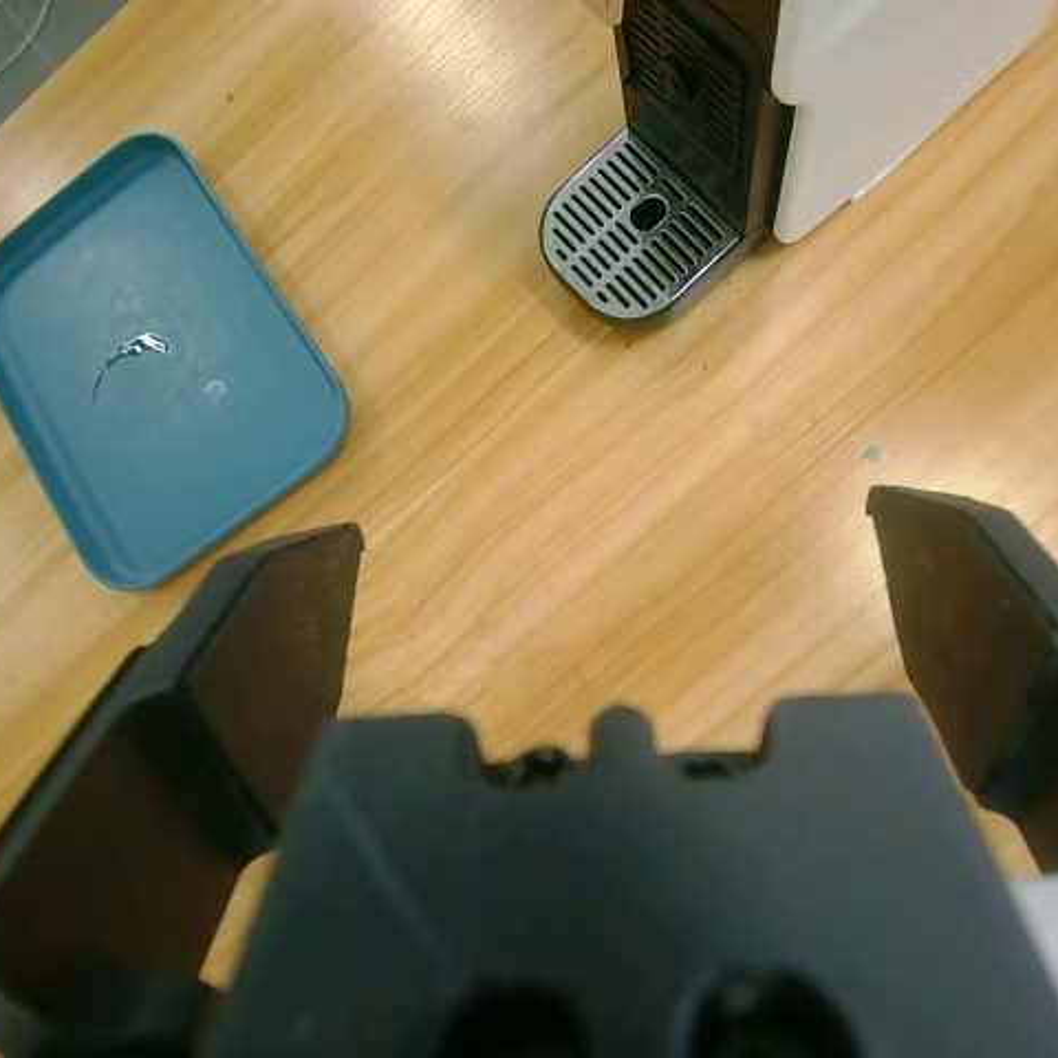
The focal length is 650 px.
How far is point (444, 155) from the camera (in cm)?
36.2
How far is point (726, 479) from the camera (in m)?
0.33
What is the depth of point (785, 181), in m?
0.28
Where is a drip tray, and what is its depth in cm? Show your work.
Pixel: (631, 241)
Edges: (571, 179), (687, 294)
Span in pixels = sqrt((687 - 571)**2 + (294 - 179)**2) = 163 px
True span ~ 8.4 cm
Distance from the camera = focal length * true span / span in pixels = 650 * 8.4 / 163 = 33.5 cm
